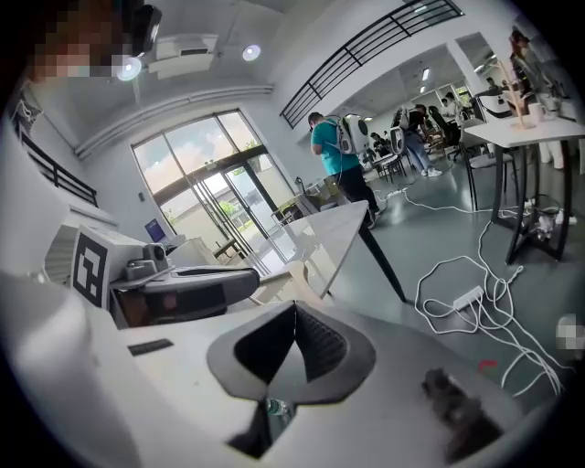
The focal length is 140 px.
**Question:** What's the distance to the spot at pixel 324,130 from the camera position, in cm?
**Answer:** The spot at pixel 324,130 sits about 133.1 centimeters away.

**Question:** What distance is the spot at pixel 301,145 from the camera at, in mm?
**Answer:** That's 4869 millimeters.

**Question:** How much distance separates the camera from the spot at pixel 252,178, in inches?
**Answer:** Roughly 158.3 inches from the viewpoint.

